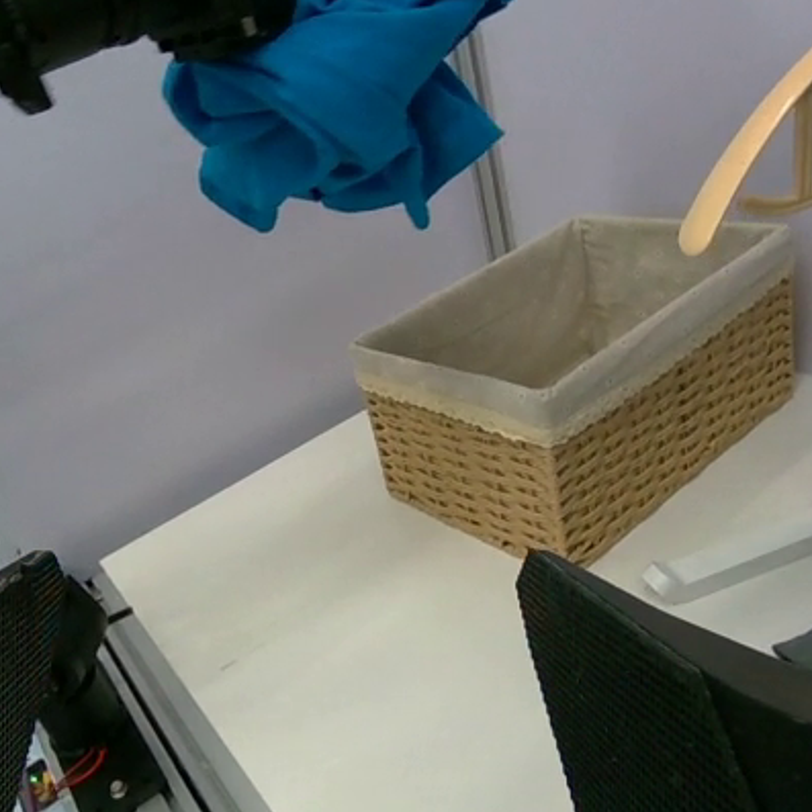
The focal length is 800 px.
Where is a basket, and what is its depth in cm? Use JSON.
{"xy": [571, 383], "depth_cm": 60.6}
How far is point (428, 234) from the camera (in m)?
1.062
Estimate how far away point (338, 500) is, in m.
0.896
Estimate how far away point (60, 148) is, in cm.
80.8
